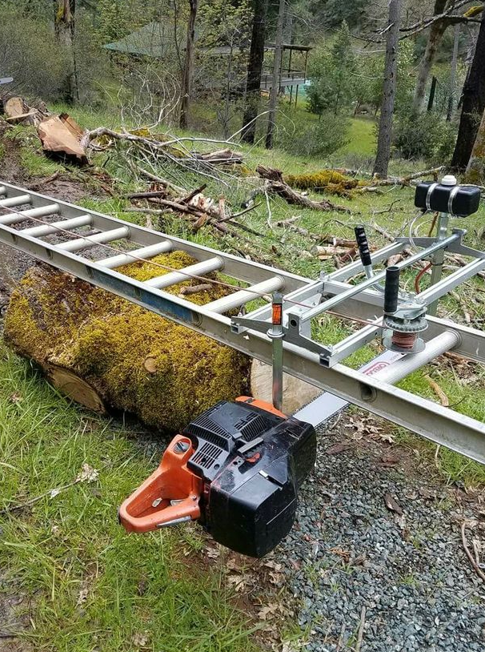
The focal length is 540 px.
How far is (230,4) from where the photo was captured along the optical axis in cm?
2069

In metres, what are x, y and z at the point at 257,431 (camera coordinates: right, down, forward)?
(0.06, 0.44, 2.27)

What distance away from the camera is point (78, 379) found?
360 centimetres

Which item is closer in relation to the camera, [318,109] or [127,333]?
[127,333]

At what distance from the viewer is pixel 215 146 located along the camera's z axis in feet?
45.1

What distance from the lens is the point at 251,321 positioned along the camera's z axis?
2462mm

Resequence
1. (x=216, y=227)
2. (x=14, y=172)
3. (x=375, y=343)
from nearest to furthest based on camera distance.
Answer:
(x=375, y=343), (x=216, y=227), (x=14, y=172)

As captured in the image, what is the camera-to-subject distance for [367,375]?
229cm

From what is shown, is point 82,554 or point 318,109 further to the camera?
point 318,109

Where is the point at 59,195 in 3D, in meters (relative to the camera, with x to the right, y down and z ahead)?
(-2.55, -1.82, 7.46)

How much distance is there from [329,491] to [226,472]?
122cm

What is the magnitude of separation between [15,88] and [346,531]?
17.5 metres

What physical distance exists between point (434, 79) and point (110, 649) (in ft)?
128

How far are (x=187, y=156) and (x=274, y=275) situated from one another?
650 centimetres

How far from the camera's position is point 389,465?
3.34 meters

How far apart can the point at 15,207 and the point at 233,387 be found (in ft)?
11.5

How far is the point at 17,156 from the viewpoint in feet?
27.6

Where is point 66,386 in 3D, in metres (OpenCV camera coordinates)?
(-1.23, 0.42, 3.76)

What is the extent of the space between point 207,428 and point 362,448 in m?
1.56

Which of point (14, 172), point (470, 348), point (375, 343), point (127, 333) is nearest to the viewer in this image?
point (470, 348)

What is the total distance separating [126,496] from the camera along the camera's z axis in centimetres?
304

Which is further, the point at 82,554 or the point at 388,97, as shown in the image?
the point at 388,97

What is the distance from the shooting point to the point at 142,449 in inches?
135
